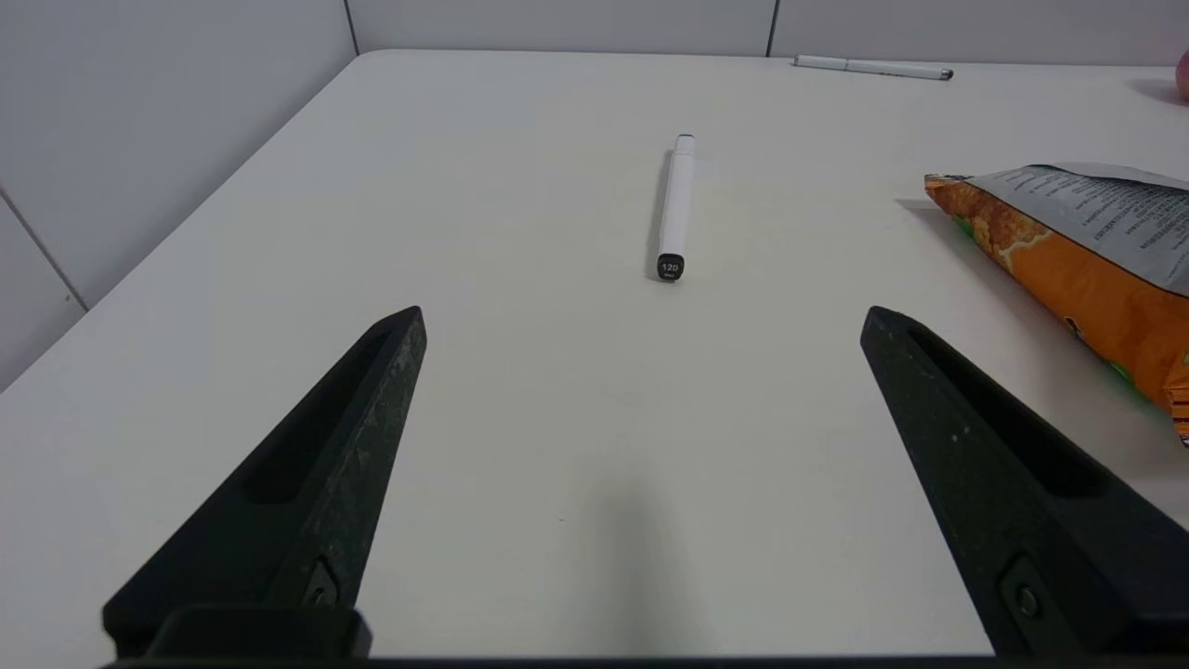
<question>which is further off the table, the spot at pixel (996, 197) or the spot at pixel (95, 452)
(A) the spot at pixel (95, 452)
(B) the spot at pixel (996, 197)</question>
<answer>(B) the spot at pixel (996, 197)</answer>
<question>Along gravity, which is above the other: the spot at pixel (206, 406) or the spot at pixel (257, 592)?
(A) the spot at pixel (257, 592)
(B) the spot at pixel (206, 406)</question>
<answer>(A) the spot at pixel (257, 592)</answer>
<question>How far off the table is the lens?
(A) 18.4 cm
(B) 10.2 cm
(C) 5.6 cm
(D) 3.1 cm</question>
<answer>(A) 18.4 cm</answer>
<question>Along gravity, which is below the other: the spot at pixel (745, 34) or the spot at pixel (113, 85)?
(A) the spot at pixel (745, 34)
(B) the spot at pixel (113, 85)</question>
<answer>(A) the spot at pixel (745, 34)</answer>
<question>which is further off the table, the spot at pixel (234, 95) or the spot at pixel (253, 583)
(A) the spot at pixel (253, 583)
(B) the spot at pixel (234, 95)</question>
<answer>(A) the spot at pixel (253, 583)</answer>
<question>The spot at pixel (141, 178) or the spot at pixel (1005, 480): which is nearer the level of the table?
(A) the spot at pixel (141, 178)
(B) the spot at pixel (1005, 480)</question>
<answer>(A) the spot at pixel (141, 178)</answer>
